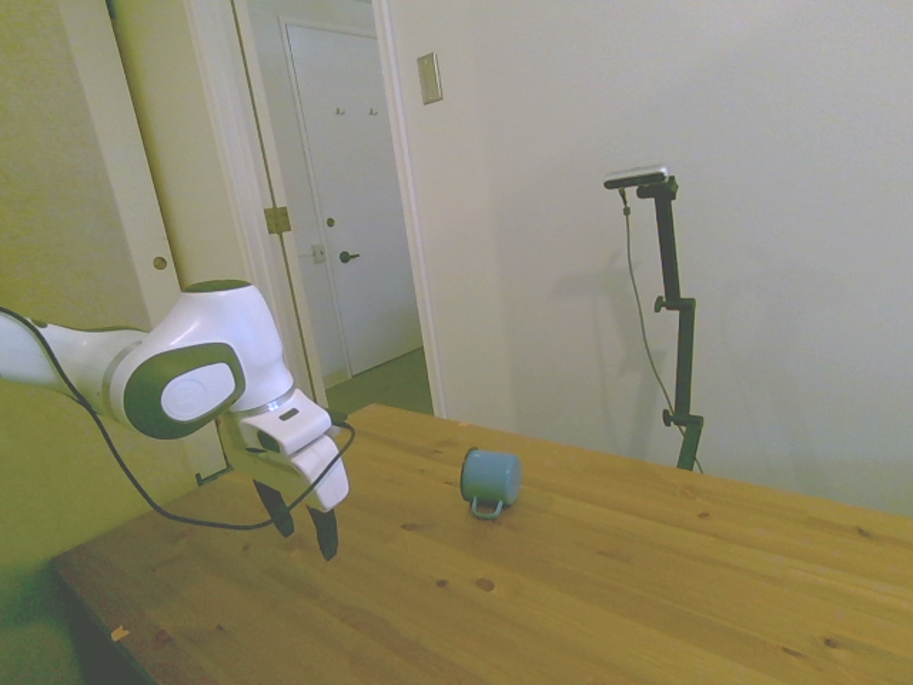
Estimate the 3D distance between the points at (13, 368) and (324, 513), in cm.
33.6
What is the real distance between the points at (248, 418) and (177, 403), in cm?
9.6
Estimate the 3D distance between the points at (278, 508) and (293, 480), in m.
0.12
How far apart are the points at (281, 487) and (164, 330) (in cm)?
22.8
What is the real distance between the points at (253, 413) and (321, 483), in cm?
10.4
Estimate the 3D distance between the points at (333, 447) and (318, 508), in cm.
8.5
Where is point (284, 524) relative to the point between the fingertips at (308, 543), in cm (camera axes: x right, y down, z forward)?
-3.6, -1.9, 1.6
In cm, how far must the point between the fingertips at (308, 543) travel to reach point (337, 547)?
5.0
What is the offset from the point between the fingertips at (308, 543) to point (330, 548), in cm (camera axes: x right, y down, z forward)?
3.6, -0.6, -3.7
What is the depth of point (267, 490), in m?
0.71
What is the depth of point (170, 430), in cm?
51.7
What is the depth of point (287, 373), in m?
0.63
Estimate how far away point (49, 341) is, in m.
0.53
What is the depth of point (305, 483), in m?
0.61
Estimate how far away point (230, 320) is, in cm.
56.1
